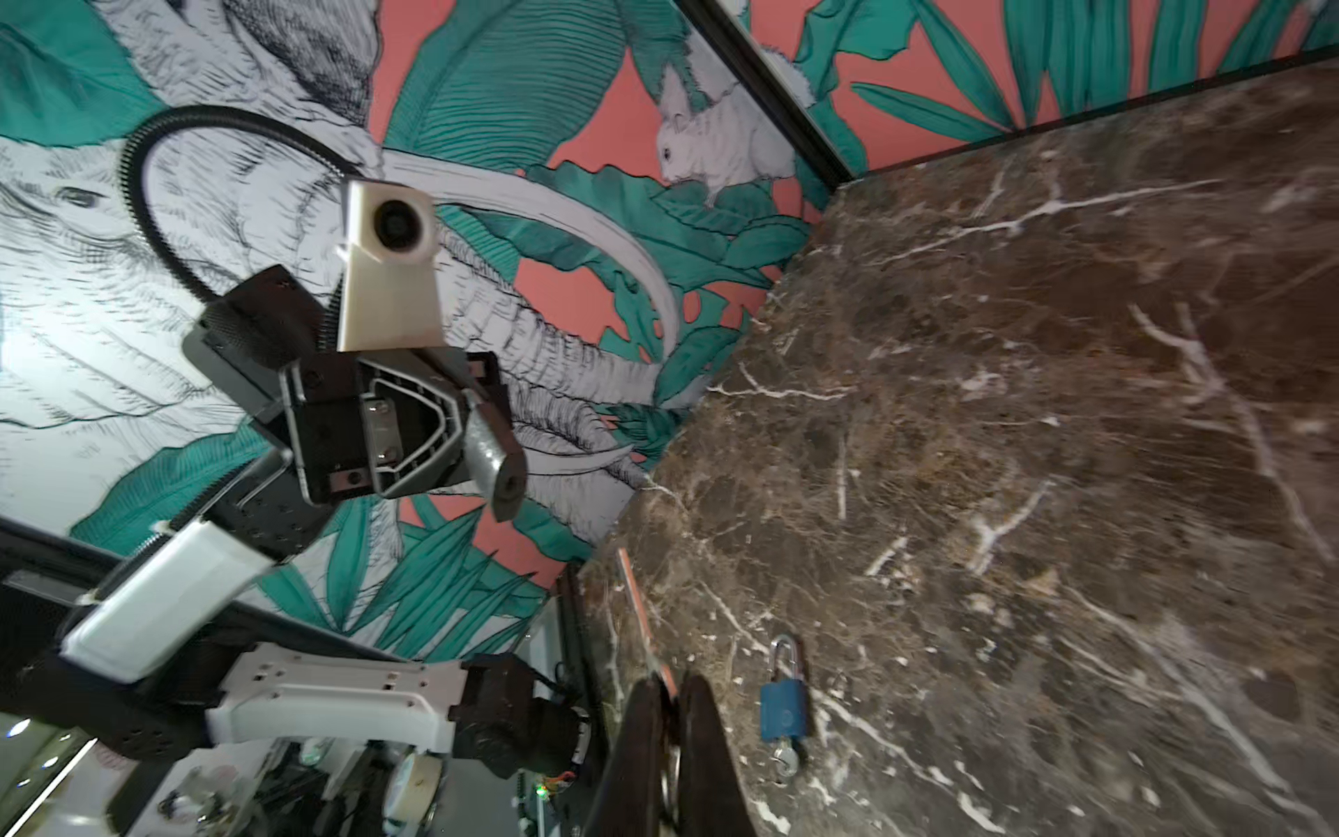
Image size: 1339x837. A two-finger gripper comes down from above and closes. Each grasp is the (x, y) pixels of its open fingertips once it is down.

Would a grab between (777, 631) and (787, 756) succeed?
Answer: Yes

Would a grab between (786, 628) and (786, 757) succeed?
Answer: Yes

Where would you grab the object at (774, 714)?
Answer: [[752, 758], [826, 669]]

